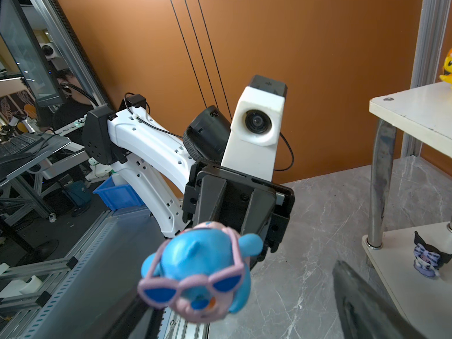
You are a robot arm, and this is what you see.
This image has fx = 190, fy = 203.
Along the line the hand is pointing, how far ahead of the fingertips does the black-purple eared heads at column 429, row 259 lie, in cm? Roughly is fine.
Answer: 14 centimeters
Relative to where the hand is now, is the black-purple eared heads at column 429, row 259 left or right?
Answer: Right
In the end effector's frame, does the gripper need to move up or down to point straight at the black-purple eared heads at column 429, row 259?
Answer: Down
